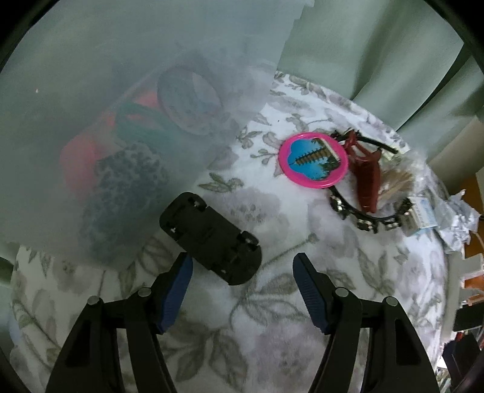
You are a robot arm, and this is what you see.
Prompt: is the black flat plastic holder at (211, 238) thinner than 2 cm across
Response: No

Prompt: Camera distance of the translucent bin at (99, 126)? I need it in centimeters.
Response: 4.5 cm

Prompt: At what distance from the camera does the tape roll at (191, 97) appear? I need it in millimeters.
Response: 84 mm

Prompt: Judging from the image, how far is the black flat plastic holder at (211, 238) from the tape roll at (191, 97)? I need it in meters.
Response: 0.085 m

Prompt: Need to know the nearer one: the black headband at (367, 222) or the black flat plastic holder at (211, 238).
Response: The black flat plastic holder

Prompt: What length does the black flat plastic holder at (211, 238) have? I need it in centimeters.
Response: 7.3 cm

